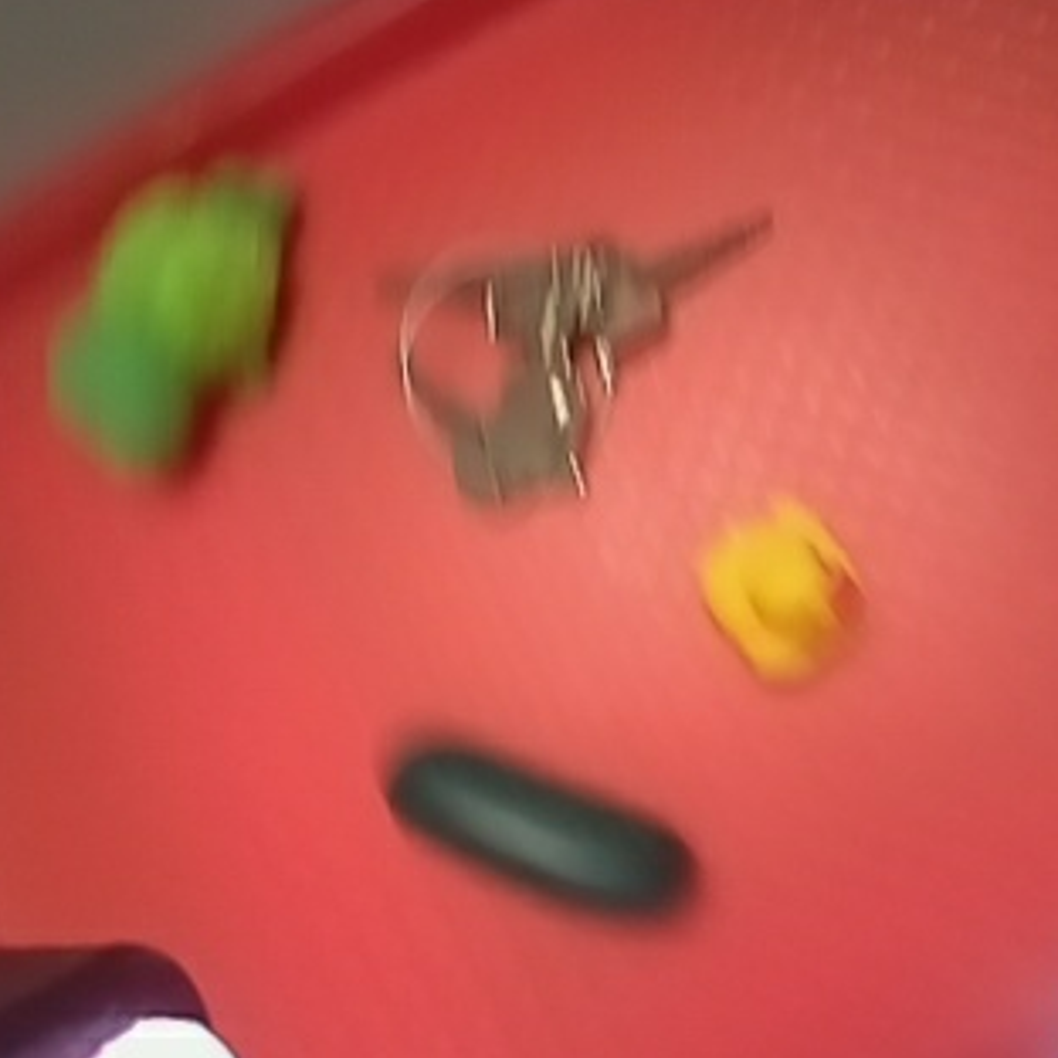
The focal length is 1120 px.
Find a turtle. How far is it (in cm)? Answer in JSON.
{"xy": [174, 317], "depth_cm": 26.1}
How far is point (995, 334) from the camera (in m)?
0.244
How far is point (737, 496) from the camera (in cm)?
25.0
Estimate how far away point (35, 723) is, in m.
0.278
